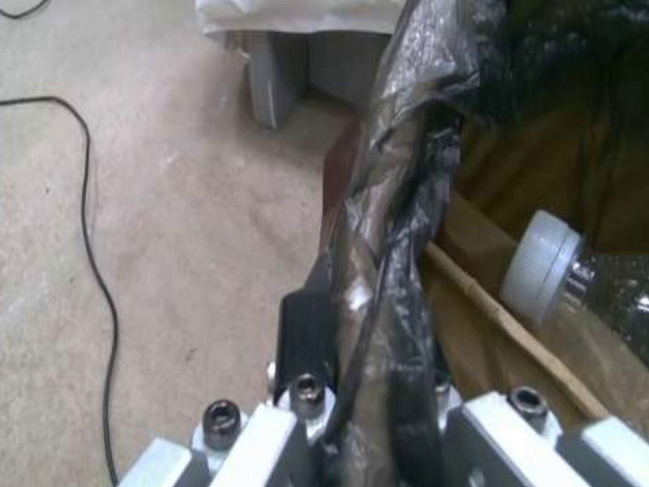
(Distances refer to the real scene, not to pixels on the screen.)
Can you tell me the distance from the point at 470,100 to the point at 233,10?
2.119 feet

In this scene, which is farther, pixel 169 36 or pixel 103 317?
pixel 169 36

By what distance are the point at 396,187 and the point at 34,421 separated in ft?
1.913

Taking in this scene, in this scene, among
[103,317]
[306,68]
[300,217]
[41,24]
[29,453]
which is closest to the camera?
[29,453]

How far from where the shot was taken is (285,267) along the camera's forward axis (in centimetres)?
69.1

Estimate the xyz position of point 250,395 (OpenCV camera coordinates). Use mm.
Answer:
(-98, 150, 571)

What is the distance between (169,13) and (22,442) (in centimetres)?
88.8

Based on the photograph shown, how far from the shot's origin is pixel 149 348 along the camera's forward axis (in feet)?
1.957

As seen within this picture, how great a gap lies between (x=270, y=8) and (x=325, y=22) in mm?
91

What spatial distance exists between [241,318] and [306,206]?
0.677ft

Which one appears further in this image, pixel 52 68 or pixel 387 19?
pixel 52 68

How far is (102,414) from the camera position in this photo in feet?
1.780

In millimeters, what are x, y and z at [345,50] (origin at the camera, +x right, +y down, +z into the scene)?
(40, -279, 858)

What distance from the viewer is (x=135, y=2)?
117.2cm

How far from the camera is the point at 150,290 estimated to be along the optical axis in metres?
0.649

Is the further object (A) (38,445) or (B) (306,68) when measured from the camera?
(B) (306,68)

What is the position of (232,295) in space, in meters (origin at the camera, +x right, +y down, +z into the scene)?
(-0.139, 0.058, 0.656)

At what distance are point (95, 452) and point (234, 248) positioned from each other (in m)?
0.297

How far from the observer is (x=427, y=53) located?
0.473ft

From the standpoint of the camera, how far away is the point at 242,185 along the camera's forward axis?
0.788 m

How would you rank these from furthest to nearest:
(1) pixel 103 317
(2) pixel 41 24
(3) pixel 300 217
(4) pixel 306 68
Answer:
(2) pixel 41 24
(4) pixel 306 68
(3) pixel 300 217
(1) pixel 103 317

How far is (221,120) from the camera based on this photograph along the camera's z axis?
35.08 inches

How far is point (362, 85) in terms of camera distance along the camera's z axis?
88.3cm
